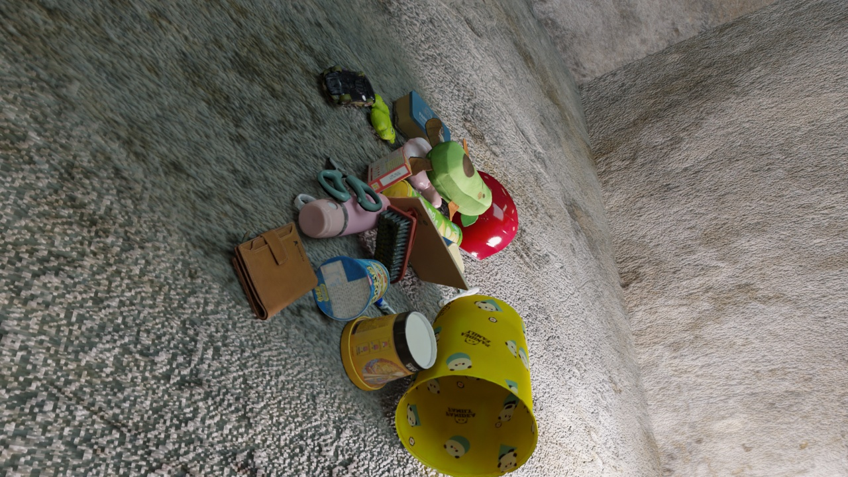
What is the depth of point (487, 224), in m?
1.41
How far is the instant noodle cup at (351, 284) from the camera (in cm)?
95.8
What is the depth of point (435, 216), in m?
1.21
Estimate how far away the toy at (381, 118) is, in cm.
126.0
